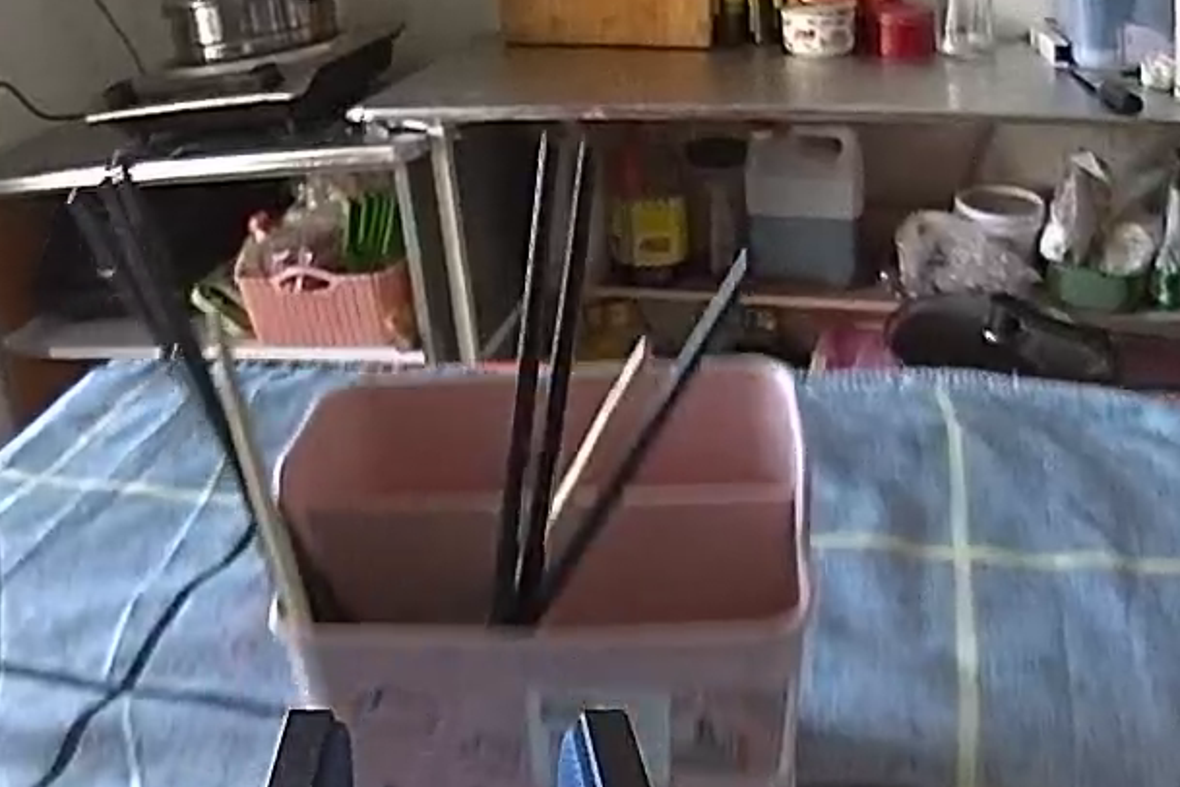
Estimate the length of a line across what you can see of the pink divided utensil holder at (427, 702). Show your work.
True span: about 13.8 cm
Edges: (291, 651), (806, 627)
Span in pixels = sqrt((806 - 291)^2 + (651 - 627)^2) = 516 px
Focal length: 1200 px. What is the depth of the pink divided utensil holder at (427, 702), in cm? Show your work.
Depth = focal length * true span / span in pixels = 1200 * 13.8 / 516 = 32.1 cm
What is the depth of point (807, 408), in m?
0.61
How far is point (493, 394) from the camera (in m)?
0.38
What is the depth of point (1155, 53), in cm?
112.1
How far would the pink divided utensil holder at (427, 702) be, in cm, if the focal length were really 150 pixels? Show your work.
Depth = focal length * true span / span in pixels = 150 * 13.8 / 516 = 4.0 cm
